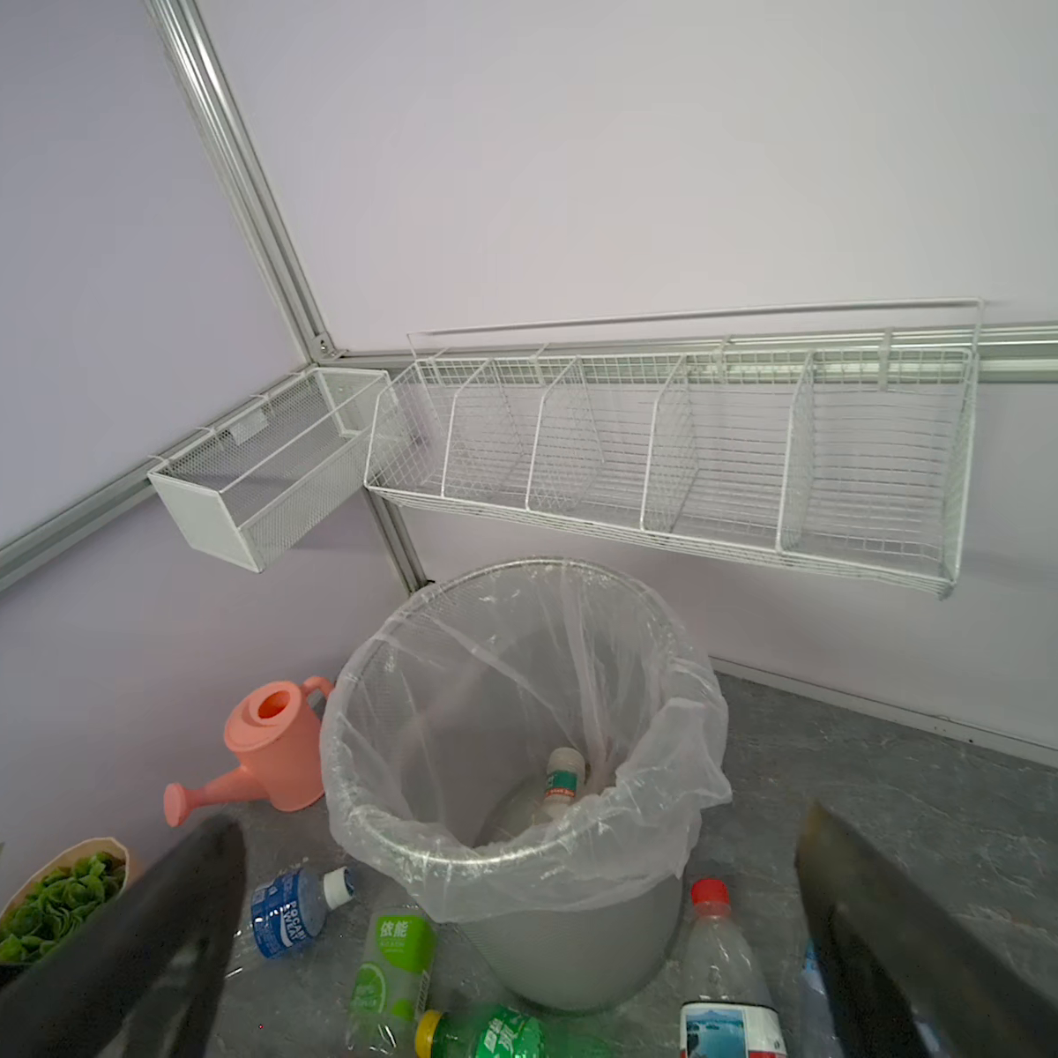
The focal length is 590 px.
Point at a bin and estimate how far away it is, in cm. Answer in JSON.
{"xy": [488, 861], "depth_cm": 34.0}
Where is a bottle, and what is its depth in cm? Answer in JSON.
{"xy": [564, 771], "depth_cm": 60.7}
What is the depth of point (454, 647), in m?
0.559
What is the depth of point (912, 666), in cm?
61.7
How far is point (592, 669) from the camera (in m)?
0.550
